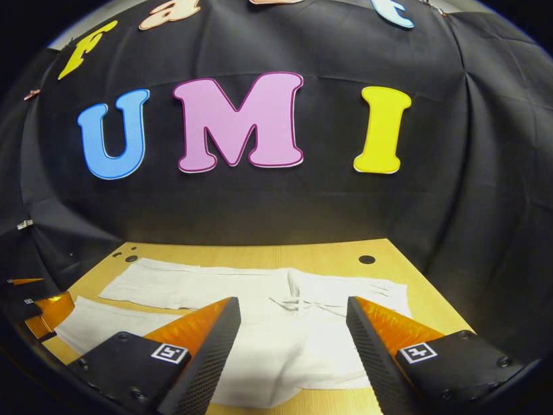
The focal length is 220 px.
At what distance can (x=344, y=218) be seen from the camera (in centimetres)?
67.4

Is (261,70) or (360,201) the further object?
(360,201)

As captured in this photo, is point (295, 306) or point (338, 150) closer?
point (295, 306)

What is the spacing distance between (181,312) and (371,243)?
665 mm

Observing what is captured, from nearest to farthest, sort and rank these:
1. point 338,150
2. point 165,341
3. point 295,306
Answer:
point 165,341 < point 295,306 < point 338,150

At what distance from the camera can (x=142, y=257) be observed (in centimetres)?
58.8

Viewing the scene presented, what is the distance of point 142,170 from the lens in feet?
1.778

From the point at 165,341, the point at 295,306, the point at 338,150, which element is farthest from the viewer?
the point at 338,150

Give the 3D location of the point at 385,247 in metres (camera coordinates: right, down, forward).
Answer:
(0.389, 0.165, 0.683)

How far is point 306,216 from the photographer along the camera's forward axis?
65.5cm

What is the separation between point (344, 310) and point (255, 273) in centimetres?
26.3

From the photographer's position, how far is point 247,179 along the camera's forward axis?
22.76 inches

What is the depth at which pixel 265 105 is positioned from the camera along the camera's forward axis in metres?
0.479

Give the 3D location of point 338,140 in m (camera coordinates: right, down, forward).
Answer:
(0.169, -0.210, 0.545)

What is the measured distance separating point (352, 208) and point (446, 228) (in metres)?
0.485

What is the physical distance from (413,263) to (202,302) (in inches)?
35.16

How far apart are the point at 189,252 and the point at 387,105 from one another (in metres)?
0.808

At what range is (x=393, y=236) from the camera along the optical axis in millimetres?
737

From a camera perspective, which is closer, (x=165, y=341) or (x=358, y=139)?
(x=165, y=341)

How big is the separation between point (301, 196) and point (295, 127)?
22.7 centimetres

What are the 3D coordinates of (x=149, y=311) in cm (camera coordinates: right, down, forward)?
(-30.2, 27.1, 38.0)

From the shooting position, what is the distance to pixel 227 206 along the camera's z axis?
2.025 feet

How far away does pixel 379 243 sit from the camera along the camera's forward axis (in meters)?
0.717
